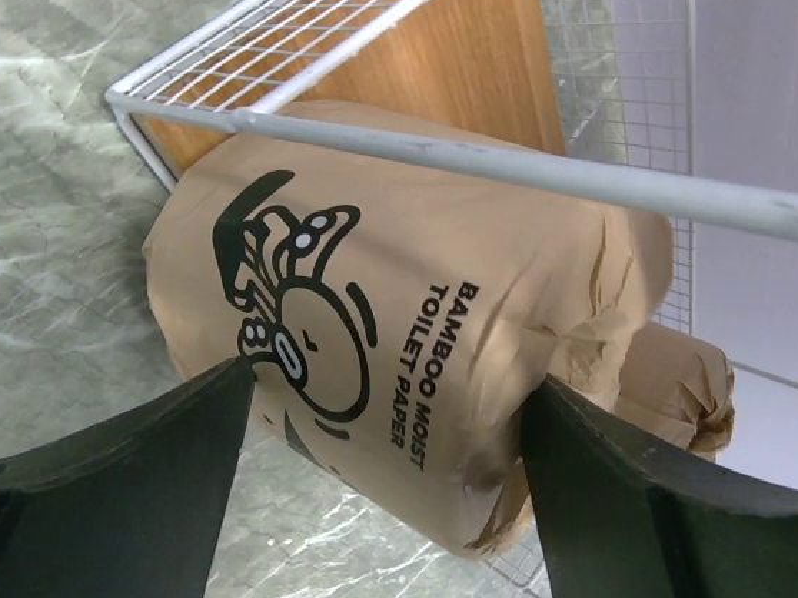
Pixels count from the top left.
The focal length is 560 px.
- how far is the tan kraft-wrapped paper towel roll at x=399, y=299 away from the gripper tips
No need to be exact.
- ~0.04 metres
